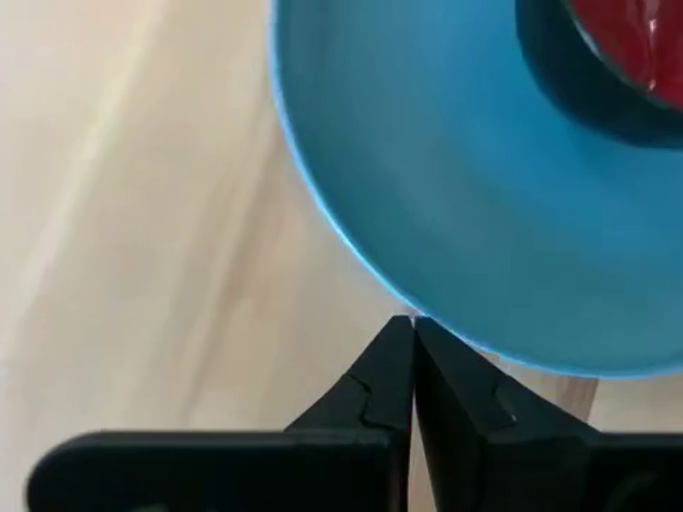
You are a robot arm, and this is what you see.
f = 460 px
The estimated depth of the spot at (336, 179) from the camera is 6.9 inches.
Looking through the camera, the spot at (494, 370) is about 3.0 inches away.
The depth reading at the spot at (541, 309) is 7.1 inches.
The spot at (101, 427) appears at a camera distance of 6.6 inches.
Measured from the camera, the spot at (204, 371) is 6.8 inches away.
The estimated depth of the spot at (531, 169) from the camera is 7.4 inches.
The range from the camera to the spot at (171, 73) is 7.3 inches.
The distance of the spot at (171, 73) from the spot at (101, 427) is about 5.3 inches.
